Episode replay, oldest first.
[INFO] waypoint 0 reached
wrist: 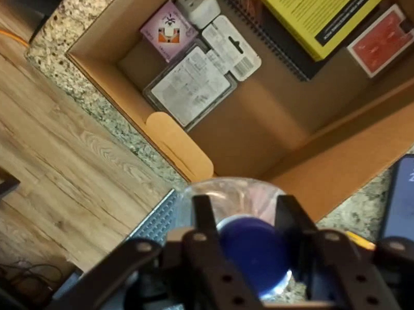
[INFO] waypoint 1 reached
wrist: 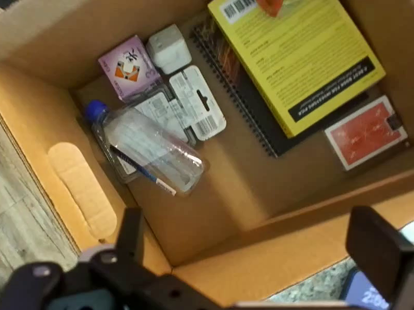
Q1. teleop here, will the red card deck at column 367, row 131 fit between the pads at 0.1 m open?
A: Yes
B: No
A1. A

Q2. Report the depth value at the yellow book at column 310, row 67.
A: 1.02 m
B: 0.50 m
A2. B

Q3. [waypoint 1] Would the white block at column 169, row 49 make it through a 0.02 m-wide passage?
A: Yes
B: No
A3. B

